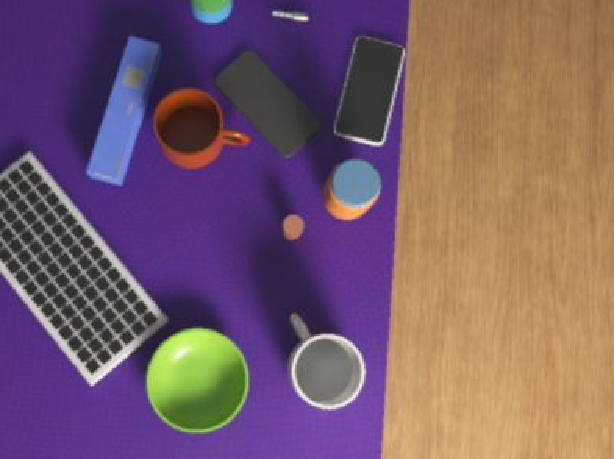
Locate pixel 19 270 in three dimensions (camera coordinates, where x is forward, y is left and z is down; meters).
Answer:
(1.140, 0.383, 0.056)

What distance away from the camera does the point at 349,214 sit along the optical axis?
3.767 feet

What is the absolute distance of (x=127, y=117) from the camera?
1.15 metres

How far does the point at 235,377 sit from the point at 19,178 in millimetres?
394

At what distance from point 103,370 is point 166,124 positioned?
34.4 centimetres

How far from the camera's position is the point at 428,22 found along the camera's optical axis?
2.06m

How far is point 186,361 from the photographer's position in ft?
3.78

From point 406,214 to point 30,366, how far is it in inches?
41.94

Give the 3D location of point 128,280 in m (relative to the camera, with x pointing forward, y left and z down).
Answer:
(1.150, 0.238, 0.068)

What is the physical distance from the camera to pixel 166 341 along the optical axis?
112.3 centimetres

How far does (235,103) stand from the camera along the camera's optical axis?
119.8cm

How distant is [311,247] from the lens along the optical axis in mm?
1189

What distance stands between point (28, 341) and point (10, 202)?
0.19m

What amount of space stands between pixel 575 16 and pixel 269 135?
119.7cm

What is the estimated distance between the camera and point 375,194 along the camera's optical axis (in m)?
1.10

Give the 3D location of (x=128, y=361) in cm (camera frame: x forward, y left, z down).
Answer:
(115.0, 23.7, 17.5)

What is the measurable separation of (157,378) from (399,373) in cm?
91.7

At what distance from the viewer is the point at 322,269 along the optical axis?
1186 mm
